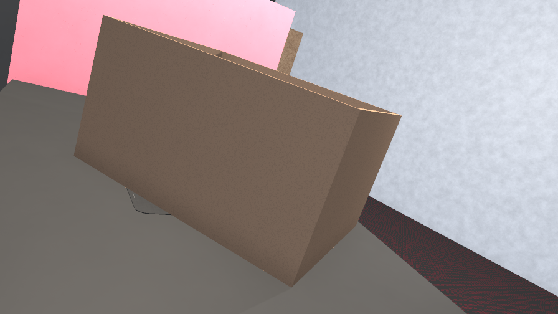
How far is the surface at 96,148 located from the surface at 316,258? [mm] around 363 mm
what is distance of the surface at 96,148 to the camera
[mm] around 567 mm
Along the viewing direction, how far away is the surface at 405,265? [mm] around 613 mm
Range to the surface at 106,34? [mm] around 540 mm
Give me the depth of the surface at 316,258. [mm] around 504 mm
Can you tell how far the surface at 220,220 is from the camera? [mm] around 478 mm
